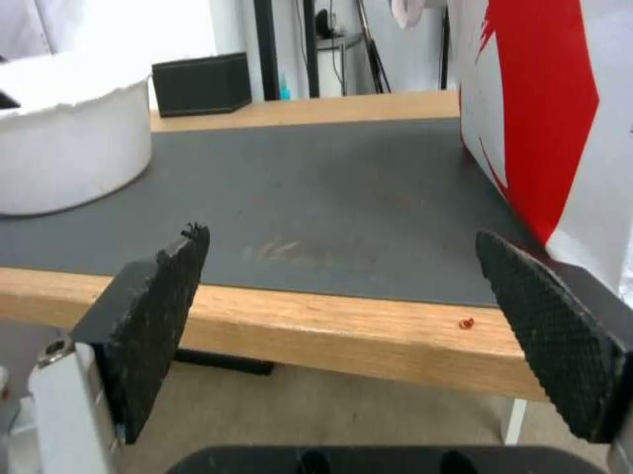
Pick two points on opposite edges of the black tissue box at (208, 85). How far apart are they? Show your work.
True size ≈ 22.4 cm
Opposite edges: (156, 92), (248, 80)
Size in the image = √((248 − 156)² + (92 − 80)²) = 93 px
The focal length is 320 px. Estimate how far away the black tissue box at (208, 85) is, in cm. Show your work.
Distance from the camera = focal length × true size ÷ size in the image = 320 × 22.4 ÷ 93 = 77.1 cm
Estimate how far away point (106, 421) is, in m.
0.066
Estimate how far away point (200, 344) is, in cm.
21.7
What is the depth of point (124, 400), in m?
0.073
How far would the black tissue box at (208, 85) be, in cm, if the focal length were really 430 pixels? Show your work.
Distance from the camera = focal length × true size ÷ size in the image = 430 × 22.4 ÷ 93 = 103.6 cm
